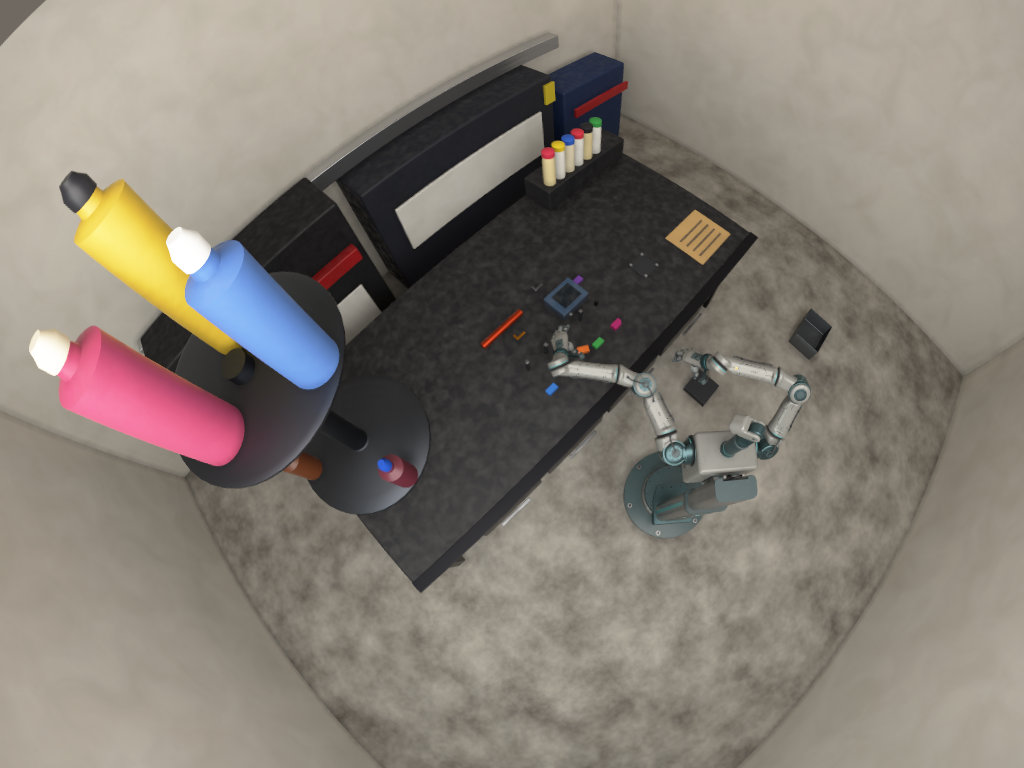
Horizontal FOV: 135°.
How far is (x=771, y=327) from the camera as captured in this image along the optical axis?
2810mm

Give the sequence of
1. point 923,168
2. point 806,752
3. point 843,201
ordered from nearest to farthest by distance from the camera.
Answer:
point 806,752, point 923,168, point 843,201

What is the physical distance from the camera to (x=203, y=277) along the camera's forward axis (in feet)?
2.190

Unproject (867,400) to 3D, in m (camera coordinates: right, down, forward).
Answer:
(2.689, 0.125, 2.513)

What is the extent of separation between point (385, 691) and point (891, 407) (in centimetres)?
416.7

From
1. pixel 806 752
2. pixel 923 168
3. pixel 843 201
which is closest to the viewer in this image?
pixel 806 752

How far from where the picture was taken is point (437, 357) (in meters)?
2.105

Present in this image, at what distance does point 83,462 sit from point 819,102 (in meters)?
5.674

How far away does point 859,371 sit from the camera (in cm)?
259.9

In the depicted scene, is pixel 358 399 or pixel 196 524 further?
pixel 196 524

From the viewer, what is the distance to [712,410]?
265.3cm

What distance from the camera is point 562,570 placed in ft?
7.921

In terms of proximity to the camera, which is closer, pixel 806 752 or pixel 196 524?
pixel 806 752

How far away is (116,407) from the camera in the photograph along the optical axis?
644mm

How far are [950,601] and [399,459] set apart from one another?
3.029 metres

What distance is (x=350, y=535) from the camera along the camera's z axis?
8.584 ft

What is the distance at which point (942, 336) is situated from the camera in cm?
245.3

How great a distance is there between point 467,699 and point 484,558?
939 millimetres

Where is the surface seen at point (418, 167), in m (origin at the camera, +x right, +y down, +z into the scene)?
(-0.562, -1.302, 2.349)

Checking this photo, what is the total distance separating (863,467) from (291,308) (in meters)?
3.437

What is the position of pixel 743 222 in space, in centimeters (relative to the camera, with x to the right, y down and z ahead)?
(197.8, -138.0, 317.2)

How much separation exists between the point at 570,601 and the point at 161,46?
3609 mm

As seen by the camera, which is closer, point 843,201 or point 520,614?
point 520,614
